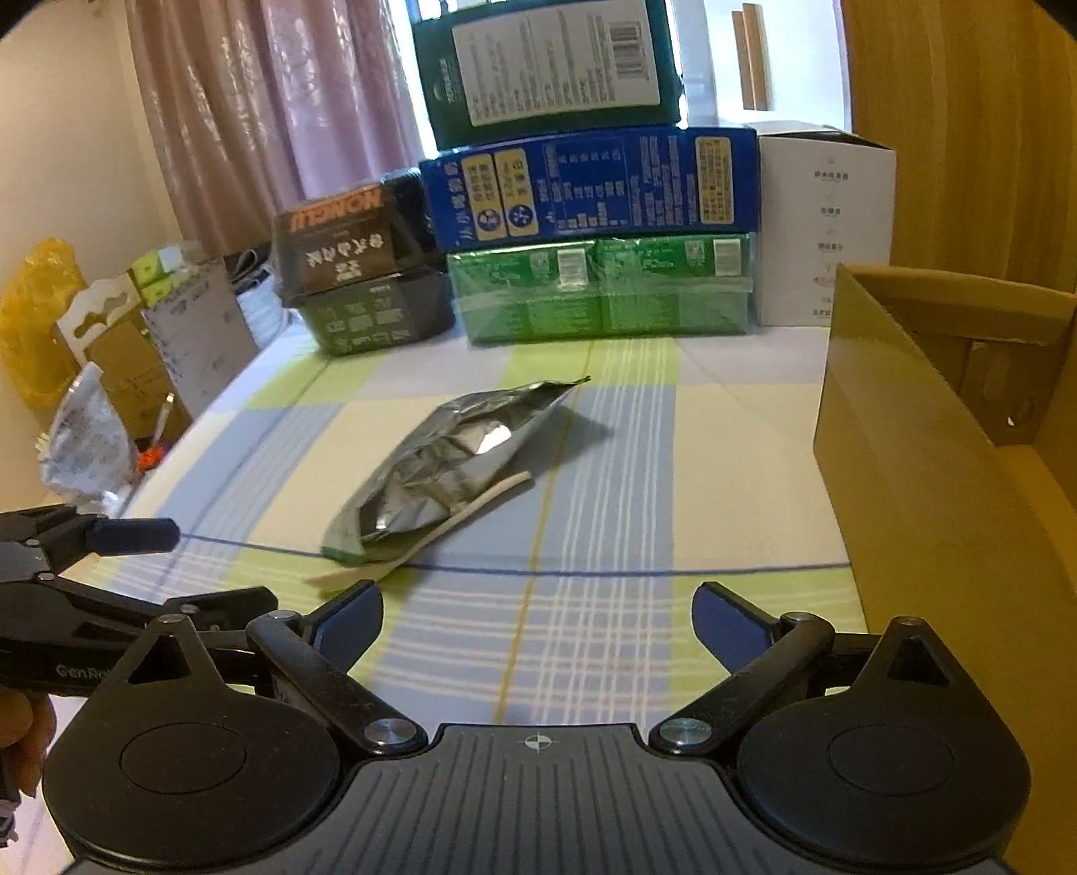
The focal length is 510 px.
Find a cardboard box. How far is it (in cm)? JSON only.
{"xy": [828, 184], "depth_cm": 32.5}
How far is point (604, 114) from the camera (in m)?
0.321
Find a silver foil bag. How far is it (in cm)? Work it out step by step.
Location: (458, 451)
Opposite edges: (417, 426), (482, 493)
Apparent size = sqrt((482 - 417)^2 + (493 - 426)^2) = 93 px
Physical size ≈ 5.8 cm
Depth = focal length * physical size / apparent size = 510 * 5.8 / 93 = 31.8 cm
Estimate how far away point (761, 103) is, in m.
0.667
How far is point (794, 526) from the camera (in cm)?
26.0
